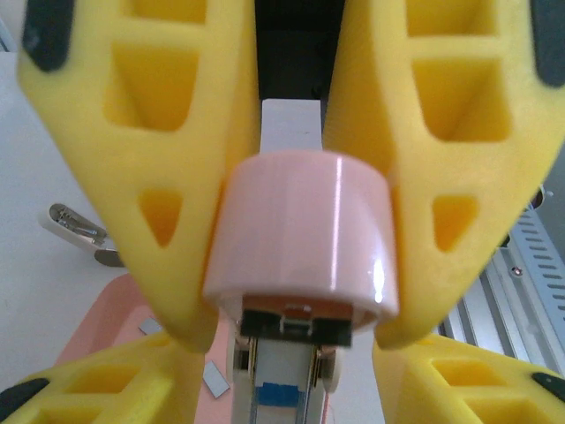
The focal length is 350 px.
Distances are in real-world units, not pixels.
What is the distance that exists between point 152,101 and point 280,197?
2.4 cm

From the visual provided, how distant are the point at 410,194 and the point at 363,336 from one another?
0.273 metres

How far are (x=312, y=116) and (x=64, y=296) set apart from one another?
37.1 cm

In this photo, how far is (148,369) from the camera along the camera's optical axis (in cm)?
6.8

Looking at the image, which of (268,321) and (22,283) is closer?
(268,321)

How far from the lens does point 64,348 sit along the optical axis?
0.911 ft

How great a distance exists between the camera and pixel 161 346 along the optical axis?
0.255ft

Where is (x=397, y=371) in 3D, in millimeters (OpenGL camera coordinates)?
(25, -35, -76)

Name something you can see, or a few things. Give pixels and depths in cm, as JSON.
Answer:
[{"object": "stapler", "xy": [300, 233], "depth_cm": 3.3}, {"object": "salmon-pink tray", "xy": [107, 309], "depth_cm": 27.0}, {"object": "staples", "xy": [214, 381], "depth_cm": 25.8}]

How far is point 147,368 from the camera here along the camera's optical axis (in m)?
0.068

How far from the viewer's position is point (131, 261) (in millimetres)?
37

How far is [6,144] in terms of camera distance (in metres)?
0.446

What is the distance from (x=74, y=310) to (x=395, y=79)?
0.339 m

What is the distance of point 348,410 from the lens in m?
0.250

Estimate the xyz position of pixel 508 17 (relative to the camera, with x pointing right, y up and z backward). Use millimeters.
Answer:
(28, 24, -43)

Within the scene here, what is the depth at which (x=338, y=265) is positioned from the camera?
1.26 inches

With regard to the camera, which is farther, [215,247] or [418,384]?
[418,384]
